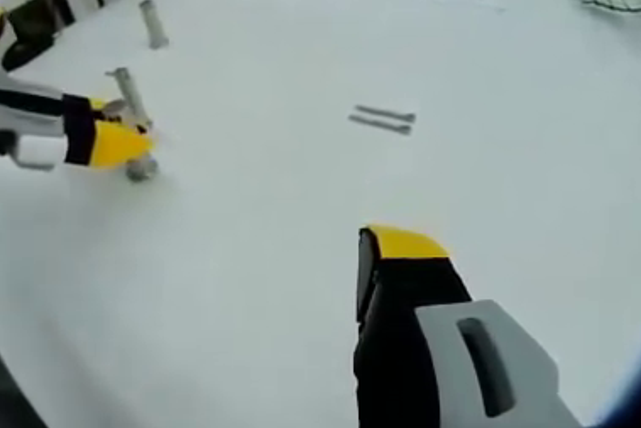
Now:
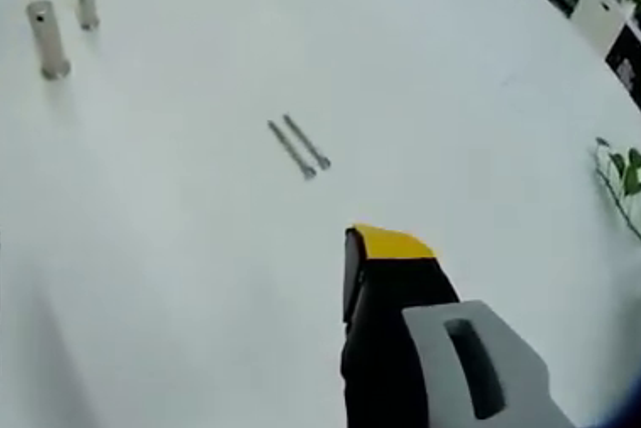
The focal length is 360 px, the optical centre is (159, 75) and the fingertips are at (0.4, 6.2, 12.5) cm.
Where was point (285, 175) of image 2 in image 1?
[391, 141]
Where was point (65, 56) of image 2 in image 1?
[147, 154]
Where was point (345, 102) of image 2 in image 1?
[390, 74]
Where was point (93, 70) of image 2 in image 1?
[177, 159]
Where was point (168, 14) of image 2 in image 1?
[208, 89]
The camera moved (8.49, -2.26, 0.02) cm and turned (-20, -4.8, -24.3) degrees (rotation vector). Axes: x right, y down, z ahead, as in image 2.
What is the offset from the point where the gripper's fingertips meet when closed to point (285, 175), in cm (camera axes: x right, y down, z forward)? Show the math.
In image 1: (391, 141)
Lens distortion: too large to triangulate
Estimated depth ~ 21.9 cm
Right of the camera ~ 8.2 cm
Down from the camera ~ 6.5 cm
From the fingertips = (right, down, depth) - fingertips = (8.2, 6.5, 21.9) - (0.4, 6.2, 12.5) = (7.8, 0.3, 9.4) cm
Would the fingertips close on that exact spot? no
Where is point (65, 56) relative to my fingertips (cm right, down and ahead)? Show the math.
In image 1: (147, 154)
Lens distortion: small
Without the rotation = (147, 154) rotated by (20, 4.8, 24.3) degrees = (172, 25)
Disparity in x = 172 - 65 = 107 px
Pixels from centre = 172 - 159 = 13 px
Depth = (focal length * move right - pixels from centre * move ahead) / disparity = (360 * 8.49 - 13 * 0.02) / 107 = (3056.4 - 0.26) / 107 = 3056.14 / 107 = 28.6 cm
Right of the camera ~ -7.7 cm
Down from the camera ~ -1.5 cm
From the fingertips = (right, down, depth) - fingertips = (-7.7, -1.5, 28.6) - (0.4, 6.2, 12.5) = (-8.1, -7.7, 16.1) cm
Would the fingertips close on that exact spot? no
